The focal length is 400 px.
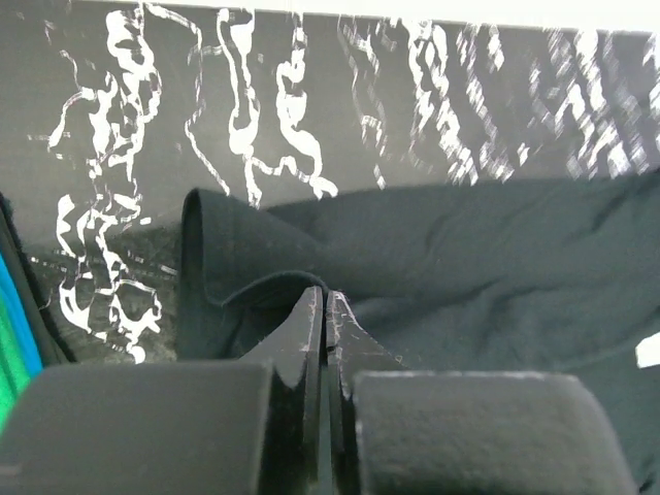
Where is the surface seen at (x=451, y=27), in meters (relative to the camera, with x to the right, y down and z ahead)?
(0.109, -0.204, 0.362)

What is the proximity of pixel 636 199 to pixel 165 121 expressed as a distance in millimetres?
475

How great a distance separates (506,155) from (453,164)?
0.06m

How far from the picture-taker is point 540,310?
0.36 m

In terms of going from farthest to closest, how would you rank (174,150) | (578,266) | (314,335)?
(578,266) > (174,150) > (314,335)

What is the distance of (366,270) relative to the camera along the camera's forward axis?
0.30 m

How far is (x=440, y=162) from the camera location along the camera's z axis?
341 millimetres

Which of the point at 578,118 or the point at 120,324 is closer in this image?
the point at 120,324

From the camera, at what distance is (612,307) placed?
1.305 ft

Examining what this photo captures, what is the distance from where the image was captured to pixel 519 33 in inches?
15.53

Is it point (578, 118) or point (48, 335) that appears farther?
point (578, 118)

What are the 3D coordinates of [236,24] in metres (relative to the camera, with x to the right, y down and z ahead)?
(-0.069, -0.164, 0.288)

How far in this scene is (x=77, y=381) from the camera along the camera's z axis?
3.9cm

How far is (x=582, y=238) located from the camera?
39.5 centimetres

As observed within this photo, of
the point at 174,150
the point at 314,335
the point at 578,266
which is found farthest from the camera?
the point at 578,266

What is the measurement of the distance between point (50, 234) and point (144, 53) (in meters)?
0.13

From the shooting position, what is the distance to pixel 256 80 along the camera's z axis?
0.29 metres

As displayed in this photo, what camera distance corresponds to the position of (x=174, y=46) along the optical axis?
270mm

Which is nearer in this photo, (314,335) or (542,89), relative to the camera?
(314,335)

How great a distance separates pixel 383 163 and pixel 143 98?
0.579 ft

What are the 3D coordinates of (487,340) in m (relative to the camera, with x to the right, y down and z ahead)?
(0.139, 0.080, 0.357)

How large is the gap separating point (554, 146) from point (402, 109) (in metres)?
0.17

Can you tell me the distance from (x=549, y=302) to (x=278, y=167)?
274 millimetres
